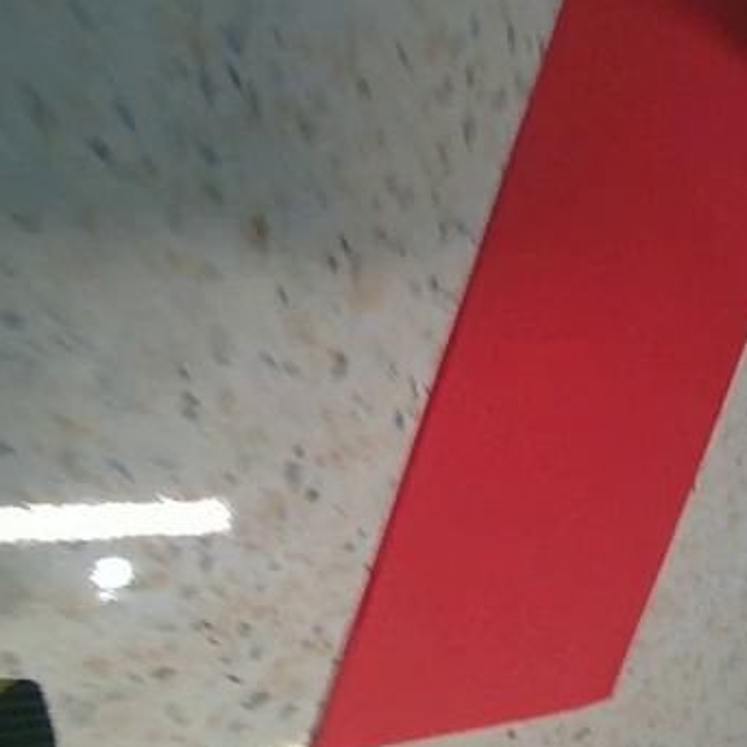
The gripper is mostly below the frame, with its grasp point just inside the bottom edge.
Input: Relative to my fingertips, how far to the side is the red paper sheet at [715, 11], in centimeters? Number only. Positive means right.
Output: 5.2
Input: Looking at this wrist-camera photo, should the end effector go up or down to be pointed right at the red paper sheet?
Output: up
Input: From the fingertips, how far forward (along the gripper axis) is the red paper sheet, in centimeters? Number only.
Output: 10.5
